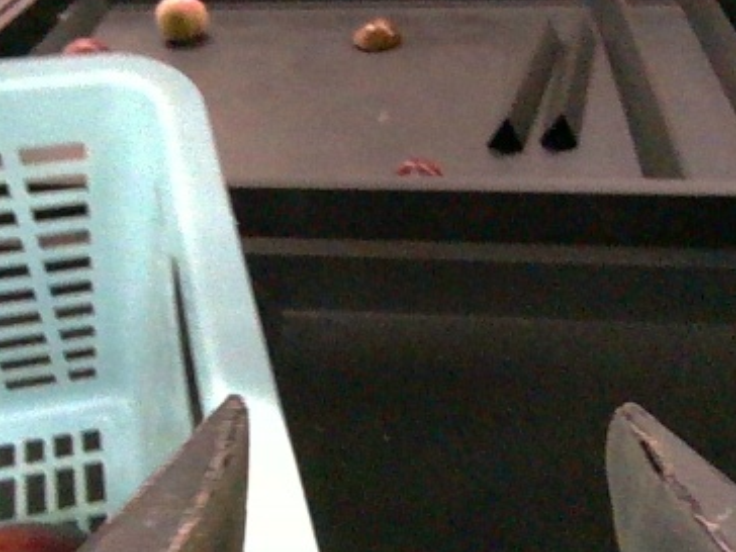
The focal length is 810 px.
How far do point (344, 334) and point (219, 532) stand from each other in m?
0.67

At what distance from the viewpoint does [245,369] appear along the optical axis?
228mm

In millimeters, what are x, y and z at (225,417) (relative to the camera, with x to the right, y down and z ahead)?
(-16, 16, 92)

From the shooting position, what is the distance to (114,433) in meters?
0.41

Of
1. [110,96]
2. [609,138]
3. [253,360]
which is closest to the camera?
[253,360]

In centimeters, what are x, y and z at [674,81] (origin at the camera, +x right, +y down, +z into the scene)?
(42.5, -27.0, 110.7)

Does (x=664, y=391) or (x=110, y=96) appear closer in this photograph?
(x=110, y=96)

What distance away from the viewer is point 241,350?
0.23 m

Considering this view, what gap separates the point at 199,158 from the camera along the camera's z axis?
0.28 meters

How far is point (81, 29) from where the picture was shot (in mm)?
1366

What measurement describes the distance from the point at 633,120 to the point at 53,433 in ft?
2.78

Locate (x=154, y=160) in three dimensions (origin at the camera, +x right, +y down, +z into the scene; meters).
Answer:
(-0.082, -0.044, 0.306)

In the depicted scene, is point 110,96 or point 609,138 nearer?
point 110,96

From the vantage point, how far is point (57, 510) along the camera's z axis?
381 millimetres

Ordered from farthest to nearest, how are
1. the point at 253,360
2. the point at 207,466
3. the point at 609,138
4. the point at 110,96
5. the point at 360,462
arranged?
1. the point at 609,138
2. the point at 360,462
3. the point at 110,96
4. the point at 253,360
5. the point at 207,466

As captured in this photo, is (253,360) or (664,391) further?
(664,391)

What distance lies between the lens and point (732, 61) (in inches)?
43.25

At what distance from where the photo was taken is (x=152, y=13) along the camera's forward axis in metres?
1.44

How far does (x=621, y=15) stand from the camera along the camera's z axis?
1.23m

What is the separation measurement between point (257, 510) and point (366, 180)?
658 millimetres

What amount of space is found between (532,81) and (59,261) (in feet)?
2.81

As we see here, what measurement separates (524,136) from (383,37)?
1.197ft

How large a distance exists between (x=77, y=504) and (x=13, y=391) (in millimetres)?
67
